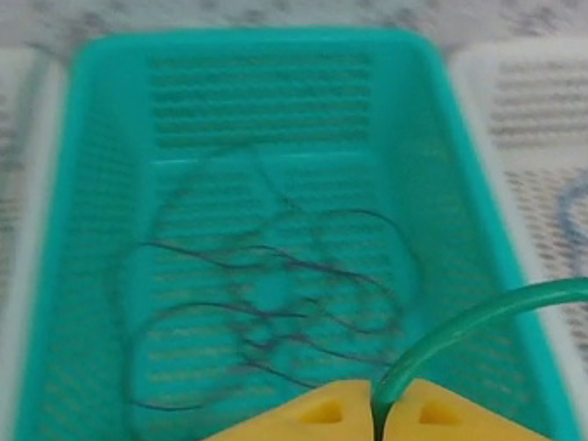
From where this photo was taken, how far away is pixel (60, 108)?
44.9 centimetres, roughly.

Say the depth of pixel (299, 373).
That's 44.6 centimetres.

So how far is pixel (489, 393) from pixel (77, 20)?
It comes to 37.6 centimetres.

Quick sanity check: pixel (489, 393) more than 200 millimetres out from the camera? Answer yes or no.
yes

